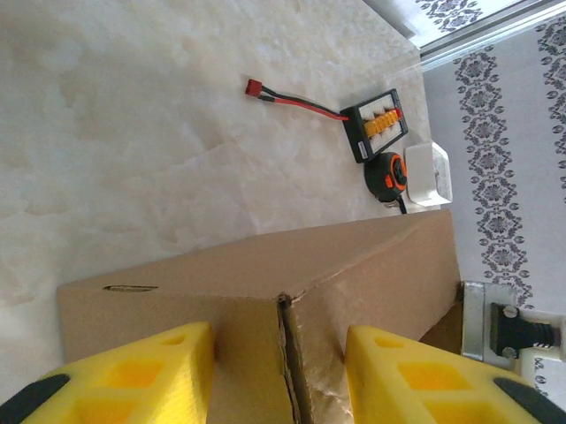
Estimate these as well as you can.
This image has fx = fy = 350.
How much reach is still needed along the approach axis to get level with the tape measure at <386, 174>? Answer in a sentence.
The tape measure at <386, 174> lies ahead of the gripper tips, along the gripper axis, by 32.4 cm.
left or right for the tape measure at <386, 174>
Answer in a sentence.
Compared with the jaws, the tape measure at <386, 174> is off to the right.
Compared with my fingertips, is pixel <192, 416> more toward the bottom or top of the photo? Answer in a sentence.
Pixel <192, 416> is closer to the bottom edge than the fingertips.
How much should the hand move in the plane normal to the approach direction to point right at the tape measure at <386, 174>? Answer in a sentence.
The alignment correction needed for the tape measure at <386, 174> in the gripper's frame is 12.7 cm to the right and 6.6 cm down.
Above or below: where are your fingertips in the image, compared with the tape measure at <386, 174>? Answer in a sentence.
The fingertips appear below the tape measure at <386, 174> in the image.
